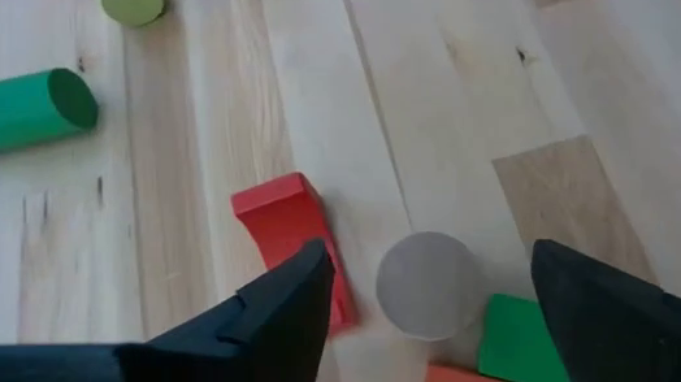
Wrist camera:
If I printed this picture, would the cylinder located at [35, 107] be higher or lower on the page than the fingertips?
higher
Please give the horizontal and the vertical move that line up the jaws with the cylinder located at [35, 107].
171 millimetres left and 26 millimetres up
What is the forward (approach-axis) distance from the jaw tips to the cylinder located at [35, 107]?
90 millimetres
